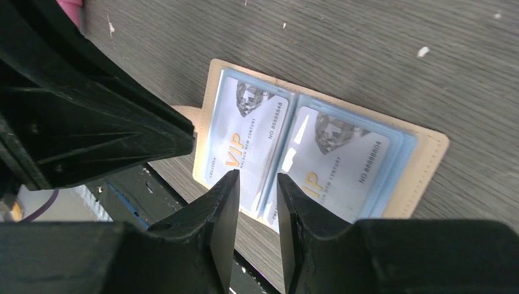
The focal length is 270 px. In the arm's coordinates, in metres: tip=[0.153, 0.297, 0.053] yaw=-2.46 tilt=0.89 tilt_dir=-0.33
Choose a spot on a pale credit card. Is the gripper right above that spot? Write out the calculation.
Pale credit card: pixel (245, 128)
Going straight down, the gripper lands at: (282, 167)
Offset right in the picture ≈ -0.031 m
Offset up in the picture ≈ 0.024 m
Picture right, in the arm's axes = (cos(yaw), sin(yaw)) = (cos(-2.46), sin(-2.46)) = (-0.777, -0.630)
Picture up, in the arm's axes = (-sin(yaw), cos(yaw)) = (0.630, -0.777)
Move = offset right × picture right + offset up × picture up = -0.031 × (-0.777, -0.630) + 0.024 × (0.630, -0.777) = (0.039, 0.001) m
Target = tip + move = (0.153, 0.297) + (0.039, 0.001) = (0.192, 0.298) m
Distance to move = √(0.039² + 0.001²) = 0.039 m
Lined up (within 0.02 m)? 0.039 ≥ 0.02, so no
